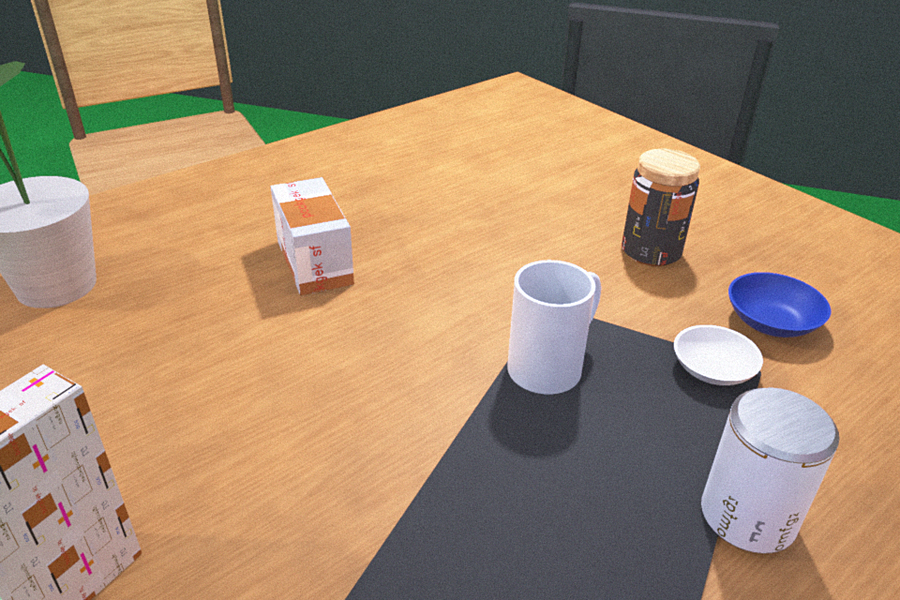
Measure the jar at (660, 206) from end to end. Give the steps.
True size ≈ 13.3 cm
Edge pixels: (649, 264), (672, 149)
Size in the image = √((672 − 649)² + (264 − 149)²) = 117 px
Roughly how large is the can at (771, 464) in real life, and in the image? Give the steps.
True size ≈ 12.5 cm
Edge pixels: (743, 549), (795, 393)
Size in the image = √((795 − 743)² + (549 − 393)²) = 164 px
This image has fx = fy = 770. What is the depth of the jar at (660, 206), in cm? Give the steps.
Depth = focal length × true size / size in the image = 770 × 13.3 / 117 = 87.5 cm
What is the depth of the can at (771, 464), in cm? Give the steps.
Depth = focal length × true size / size in the image = 770 × 12.5 / 164 = 58.7 cm
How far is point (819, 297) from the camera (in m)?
0.818
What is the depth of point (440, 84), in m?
2.985
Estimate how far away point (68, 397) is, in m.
0.474
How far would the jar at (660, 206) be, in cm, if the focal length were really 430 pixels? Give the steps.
Depth = focal length × true size / size in the image = 430 × 13.3 / 117 = 48.9 cm
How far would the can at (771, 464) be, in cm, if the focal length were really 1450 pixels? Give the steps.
Depth = focal length × true size / size in the image = 1450 × 12.5 / 164 = 110.5 cm
